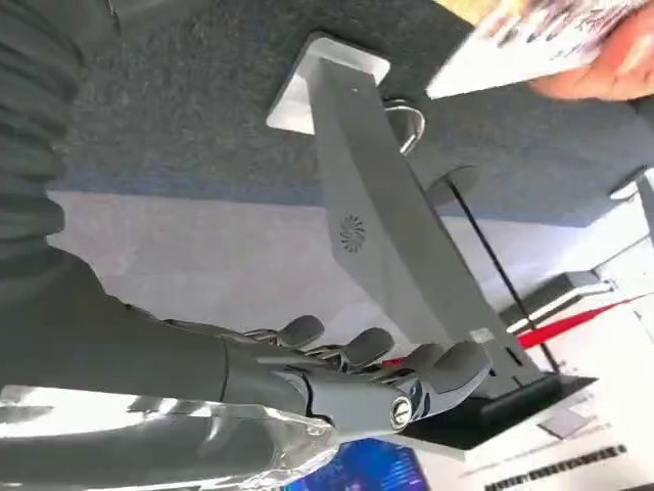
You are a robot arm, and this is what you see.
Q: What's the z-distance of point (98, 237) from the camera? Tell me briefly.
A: Judging by eye, point (98, 237) is 1.67m from the camera.
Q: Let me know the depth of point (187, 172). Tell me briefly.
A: From the lens, point (187, 172) is about 1.52m away.
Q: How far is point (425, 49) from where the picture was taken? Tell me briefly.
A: Along the camera's viewing axis, point (425, 49) is 1.40m out.
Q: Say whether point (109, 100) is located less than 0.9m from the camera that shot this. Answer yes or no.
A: no
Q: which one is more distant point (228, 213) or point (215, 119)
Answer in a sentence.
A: When point (228, 213) and point (215, 119) are compared by camera distance, the farther is point (228, 213).
